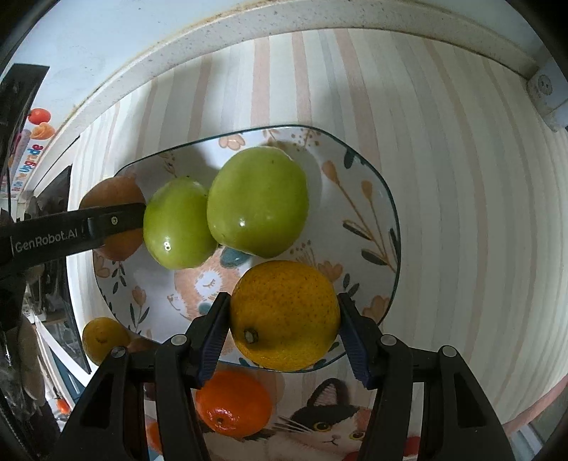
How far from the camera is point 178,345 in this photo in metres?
0.071

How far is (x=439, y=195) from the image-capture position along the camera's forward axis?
12.7 centimetres

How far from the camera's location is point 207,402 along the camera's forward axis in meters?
0.123

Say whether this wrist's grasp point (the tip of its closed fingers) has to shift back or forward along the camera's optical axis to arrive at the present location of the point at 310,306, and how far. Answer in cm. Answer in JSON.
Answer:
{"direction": "back", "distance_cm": 3.8}

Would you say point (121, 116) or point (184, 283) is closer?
point (184, 283)

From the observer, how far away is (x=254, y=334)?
0.286ft

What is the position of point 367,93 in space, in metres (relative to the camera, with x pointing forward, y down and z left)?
(0.136, -0.117, -0.067)

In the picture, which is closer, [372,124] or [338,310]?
[338,310]

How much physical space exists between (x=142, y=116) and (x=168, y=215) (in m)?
0.184

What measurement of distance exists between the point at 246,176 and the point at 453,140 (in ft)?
0.528

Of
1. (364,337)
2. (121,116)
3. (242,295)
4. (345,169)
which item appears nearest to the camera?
(364,337)

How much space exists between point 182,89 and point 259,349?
249mm

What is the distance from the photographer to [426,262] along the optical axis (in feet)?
0.427

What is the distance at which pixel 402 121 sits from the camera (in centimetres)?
13.1

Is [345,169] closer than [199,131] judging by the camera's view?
Yes

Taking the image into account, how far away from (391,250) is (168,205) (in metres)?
0.129

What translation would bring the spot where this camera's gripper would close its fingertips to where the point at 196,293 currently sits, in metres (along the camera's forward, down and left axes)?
(0.034, 0.006, 0.069)

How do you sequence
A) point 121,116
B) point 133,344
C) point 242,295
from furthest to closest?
1. point 121,116
2. point 133,344
3. point 242,295

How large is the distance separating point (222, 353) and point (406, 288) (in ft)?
0.454

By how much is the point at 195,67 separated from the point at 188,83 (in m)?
0.025

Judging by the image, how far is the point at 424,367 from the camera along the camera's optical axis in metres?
0.060

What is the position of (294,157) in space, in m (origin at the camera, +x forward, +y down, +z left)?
(0.135, -0.054, -0.008)

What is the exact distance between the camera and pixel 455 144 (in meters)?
0.120

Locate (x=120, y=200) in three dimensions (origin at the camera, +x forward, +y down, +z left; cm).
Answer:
(12.5, -3.0, 11.7)

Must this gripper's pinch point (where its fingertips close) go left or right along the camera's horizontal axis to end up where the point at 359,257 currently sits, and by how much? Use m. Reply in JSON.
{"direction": "right", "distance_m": 0.046}

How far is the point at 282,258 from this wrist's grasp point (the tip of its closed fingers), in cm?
3.0

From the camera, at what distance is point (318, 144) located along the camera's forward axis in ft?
0.404
